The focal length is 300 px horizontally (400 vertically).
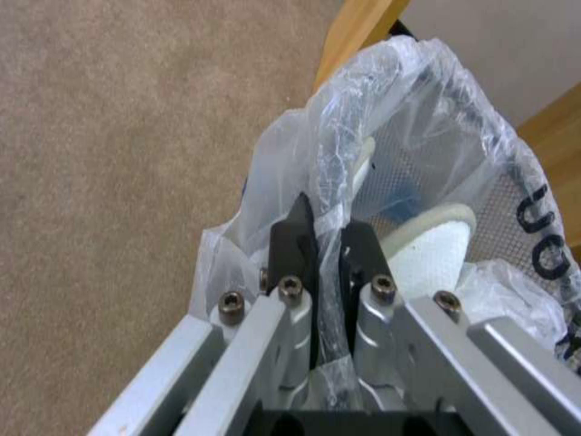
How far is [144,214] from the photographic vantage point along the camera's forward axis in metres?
0.422

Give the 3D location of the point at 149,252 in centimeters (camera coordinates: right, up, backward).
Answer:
(-19.9, -3.6, -41.0)

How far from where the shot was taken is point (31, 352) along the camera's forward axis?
31.7 cm

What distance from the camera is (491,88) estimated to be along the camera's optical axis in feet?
3.568

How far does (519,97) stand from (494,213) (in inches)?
47.05

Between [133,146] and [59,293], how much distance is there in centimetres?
18.5

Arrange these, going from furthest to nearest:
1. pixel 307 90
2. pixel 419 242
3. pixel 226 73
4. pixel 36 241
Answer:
pixel 307 90 > pixel 226 73 > pixel 36 241 > pixel 419 242

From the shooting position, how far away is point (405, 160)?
19.3cm

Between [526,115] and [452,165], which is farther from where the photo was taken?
[526,115]

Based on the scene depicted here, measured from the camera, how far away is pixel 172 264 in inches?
16.56

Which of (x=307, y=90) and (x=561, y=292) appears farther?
(x=307, y=90)

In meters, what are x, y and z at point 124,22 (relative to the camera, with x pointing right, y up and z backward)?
(-0.290, 0.259, -0.505)

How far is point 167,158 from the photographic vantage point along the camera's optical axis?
46.7 centimetres

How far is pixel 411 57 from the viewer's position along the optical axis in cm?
13.9

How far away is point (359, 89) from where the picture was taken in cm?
12.5

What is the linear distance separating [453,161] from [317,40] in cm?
68.8

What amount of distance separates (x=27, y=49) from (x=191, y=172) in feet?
0.844

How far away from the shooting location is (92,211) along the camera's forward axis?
1.277 feet

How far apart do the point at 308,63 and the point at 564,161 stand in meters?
0.723

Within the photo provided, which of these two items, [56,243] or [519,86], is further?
[519,86]

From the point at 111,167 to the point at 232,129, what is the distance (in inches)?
8.38

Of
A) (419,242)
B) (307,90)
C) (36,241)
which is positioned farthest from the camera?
(307,90)

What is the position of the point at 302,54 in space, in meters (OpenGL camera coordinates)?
(0.030, 0.311, -0.736)
